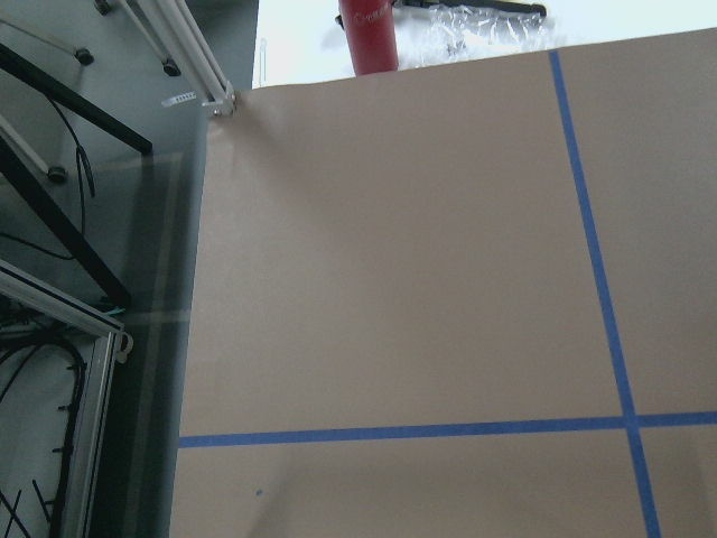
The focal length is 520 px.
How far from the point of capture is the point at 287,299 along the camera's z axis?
0.523 metres

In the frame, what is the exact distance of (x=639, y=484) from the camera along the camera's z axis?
1.351 feet

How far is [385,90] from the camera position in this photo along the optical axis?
1.985ft

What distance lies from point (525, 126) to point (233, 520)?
0.481 meters

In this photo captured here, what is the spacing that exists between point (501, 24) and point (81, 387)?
4.060 feet

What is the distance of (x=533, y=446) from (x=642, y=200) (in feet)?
0.852

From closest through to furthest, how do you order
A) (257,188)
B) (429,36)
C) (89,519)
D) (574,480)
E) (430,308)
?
(574,480)
(430,308)
(257,188)
(429,36)
(89,519)

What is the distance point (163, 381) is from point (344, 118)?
3.487 ft

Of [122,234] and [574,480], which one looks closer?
[574,480]

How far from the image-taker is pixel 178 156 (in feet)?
5.604

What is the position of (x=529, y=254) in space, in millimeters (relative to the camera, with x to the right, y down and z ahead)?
(163, -16, 501)

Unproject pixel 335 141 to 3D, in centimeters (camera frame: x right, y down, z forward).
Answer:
(-2.7, -14.7, 58.8)

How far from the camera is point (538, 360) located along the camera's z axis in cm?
46.2

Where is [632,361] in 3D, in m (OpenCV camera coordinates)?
(0.236, 0.077, 0.449)

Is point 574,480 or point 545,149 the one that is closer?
point 574,480

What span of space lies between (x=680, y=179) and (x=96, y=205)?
65.31 inches

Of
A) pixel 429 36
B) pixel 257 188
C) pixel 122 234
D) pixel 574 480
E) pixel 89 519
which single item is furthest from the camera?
pixel 122 234

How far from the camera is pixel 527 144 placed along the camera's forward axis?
21.56 inches

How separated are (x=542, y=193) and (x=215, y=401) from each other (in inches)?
14.95

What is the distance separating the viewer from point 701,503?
1.312 feet

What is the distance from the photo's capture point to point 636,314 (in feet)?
1.519

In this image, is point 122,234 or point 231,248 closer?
point 231,248

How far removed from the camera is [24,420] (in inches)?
51.47
